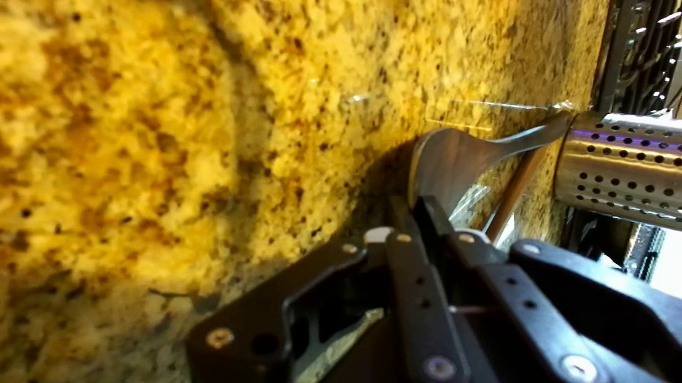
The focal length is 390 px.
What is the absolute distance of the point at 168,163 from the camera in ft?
0.36

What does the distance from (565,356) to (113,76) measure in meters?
0.12

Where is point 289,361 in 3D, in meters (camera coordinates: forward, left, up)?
(0.090, 0.013, -0.039)

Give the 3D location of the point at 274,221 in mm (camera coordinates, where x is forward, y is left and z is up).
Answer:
(146, 26, -11)

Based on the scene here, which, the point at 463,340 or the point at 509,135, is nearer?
the point at 463,340

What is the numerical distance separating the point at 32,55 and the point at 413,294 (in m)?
0.10

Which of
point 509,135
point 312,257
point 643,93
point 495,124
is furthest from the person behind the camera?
point 643,93

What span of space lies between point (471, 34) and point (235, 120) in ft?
0.54

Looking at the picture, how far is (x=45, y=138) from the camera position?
8.8 cm

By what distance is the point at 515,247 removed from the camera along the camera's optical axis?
0.12 meters

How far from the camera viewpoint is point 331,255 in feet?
0.39

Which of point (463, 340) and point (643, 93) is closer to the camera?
point (463, 340)

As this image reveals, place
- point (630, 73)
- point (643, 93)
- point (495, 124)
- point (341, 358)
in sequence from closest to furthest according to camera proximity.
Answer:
point (341, 358) < point (495, 124) < point (630, 73) < point (643, 93)

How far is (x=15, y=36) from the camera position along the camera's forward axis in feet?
0.26

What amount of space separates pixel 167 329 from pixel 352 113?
10.5cm

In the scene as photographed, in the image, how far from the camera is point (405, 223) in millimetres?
144

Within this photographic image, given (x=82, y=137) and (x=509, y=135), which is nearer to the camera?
(x=82, y=137)

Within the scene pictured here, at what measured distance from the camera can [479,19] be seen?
228 mm

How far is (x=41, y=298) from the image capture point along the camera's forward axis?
0.10 m

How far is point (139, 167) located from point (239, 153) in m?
0.03

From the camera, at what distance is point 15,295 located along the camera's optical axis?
0.09 m

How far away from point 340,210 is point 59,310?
10.5cm

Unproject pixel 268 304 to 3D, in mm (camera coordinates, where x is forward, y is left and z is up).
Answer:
(96, 18, -28)
